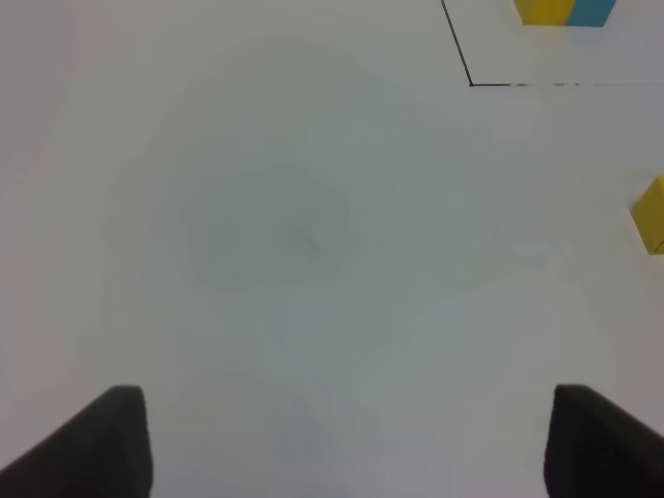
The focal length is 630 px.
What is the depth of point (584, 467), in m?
0.105
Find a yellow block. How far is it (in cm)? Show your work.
Pixel: (648, 210)
Edges: (647, 189), (647, 251)
Apparent span = 251 - 189 = 62 px
True span ≈ 4.3 cm
Distance = focal length * true span / apparent span = 630 * 4.3 / 62 = 43.7 cm
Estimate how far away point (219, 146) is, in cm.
46.4
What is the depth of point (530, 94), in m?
0.519
